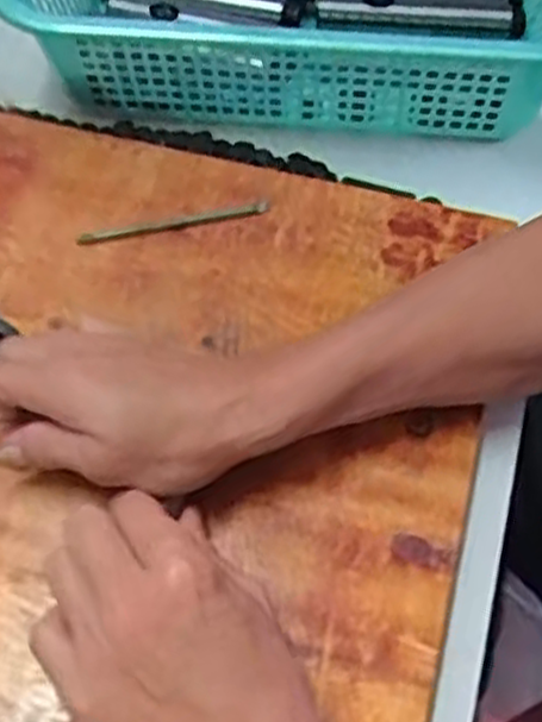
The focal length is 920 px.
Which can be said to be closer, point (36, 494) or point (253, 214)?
point (36, 494)

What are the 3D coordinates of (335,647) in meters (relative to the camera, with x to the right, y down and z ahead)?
(0.029, 0.128, 0.423)

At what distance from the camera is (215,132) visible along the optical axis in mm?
620

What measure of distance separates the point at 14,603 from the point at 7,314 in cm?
16.7

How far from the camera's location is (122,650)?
0.359 m

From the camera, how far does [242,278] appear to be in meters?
0.537

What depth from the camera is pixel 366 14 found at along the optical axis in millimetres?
653

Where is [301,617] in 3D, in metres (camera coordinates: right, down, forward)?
(0.014, 0.117, 0.429)

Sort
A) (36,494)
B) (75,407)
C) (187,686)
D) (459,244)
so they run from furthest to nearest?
(459,244) > (36,494) > (75,407) > (187,686)

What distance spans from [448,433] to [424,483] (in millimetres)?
31

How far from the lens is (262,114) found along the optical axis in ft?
2.010

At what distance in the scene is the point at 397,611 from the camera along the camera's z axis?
433 mm

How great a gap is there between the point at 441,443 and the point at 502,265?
0.099 meters

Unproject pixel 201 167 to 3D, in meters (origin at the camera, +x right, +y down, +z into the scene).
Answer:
(-0.044, -0.124, 0.586)

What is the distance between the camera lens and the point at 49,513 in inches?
17.89

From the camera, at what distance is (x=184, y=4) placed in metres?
0.655

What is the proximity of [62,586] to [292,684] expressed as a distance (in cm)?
9.9

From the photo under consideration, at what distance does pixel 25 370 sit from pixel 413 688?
0.747 feet

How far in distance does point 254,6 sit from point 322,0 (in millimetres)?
50

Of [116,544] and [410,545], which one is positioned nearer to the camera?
[116,544]

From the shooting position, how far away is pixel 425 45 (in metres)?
0.530

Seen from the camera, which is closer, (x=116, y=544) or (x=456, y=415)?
(x=116, y=544)

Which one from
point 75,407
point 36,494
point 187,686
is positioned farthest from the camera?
point 36,494
